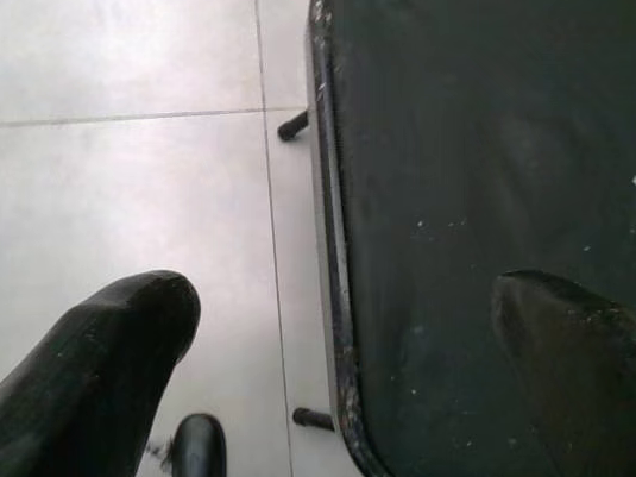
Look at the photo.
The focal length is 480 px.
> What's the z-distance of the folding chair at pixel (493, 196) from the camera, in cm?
29.3 cm
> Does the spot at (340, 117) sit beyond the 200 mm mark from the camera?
Yes
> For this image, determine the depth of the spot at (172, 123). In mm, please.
708 mm
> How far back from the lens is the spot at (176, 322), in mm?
94 mm
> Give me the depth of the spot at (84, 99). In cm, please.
70.4 cm
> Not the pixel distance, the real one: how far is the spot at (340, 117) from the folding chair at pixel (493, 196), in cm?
10.5 cm
